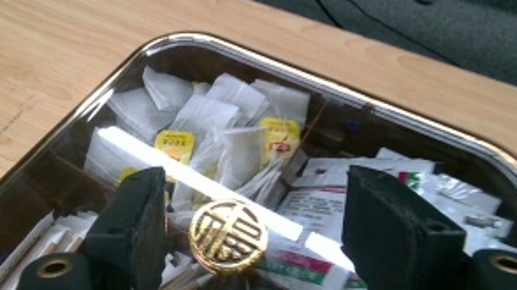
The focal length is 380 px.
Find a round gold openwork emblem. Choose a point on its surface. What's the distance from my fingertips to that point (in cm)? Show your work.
Where the fingertips would meet: pixel (252, 189), depth ≈ 11.2 cm
Round gold openwork emblem: pixel (227, 229), depth ≈ 16.2 cm
Forward = object depth - fingertip depth = 16.2 - 11.2 = 5.0 cm
Right of the fingertips ≈ -0.7 cm
Down from the fingertips ≈ 2.0 cm
Distance = √(forward² + right² + down²) = √(5.0² + (-0.7)² + 2.0²) = 5.4 cm
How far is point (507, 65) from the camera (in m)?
1.216
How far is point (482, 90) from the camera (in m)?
0.312
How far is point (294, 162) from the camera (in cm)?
23.7
